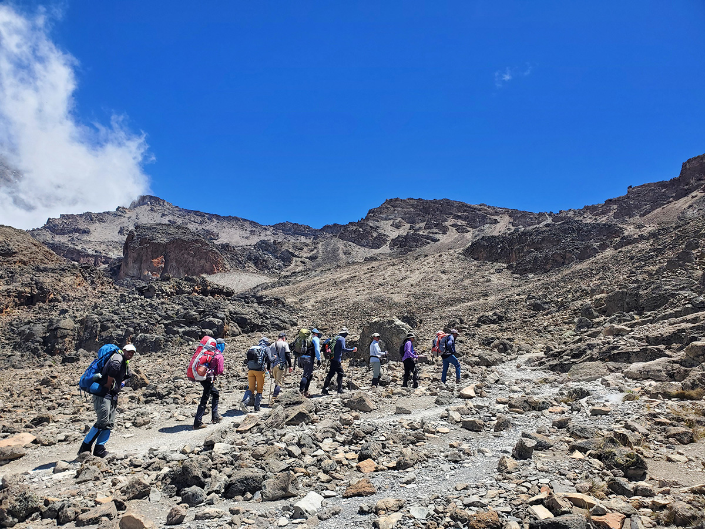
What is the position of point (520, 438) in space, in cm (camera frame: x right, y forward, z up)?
(228, 518, -235)

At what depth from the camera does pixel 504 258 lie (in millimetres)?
54438

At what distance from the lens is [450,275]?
49.6m

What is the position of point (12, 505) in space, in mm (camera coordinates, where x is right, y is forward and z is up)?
(-3594, 4035, -2550)

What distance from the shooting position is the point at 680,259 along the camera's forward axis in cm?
2050

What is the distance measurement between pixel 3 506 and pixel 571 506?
5.66 metres

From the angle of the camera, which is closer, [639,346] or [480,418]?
[480,418]

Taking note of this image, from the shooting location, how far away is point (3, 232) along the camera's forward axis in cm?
3612

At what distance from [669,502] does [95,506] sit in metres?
5.77

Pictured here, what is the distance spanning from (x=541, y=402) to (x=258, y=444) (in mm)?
5131

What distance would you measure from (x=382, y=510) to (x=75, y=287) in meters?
36.5

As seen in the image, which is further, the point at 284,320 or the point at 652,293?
the point at 284,320

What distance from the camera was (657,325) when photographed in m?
10.9

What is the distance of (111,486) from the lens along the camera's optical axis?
15.6 feet

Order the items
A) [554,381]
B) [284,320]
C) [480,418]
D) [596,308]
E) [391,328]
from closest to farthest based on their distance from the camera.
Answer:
[480,418], [554,381], [391,328], [596,308], [284,320]

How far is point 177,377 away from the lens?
12.7 metres

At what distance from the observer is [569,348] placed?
11.9 m

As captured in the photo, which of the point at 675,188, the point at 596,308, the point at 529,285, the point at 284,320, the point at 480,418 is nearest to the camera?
the point at 480,418

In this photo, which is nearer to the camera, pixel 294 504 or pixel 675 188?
pixel 294 504

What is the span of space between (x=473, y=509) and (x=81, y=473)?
16.2 ft

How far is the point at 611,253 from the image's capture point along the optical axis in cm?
3775

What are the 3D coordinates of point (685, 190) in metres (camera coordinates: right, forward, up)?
(59.79, 68.44, 13.22)

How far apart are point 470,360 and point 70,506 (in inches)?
459
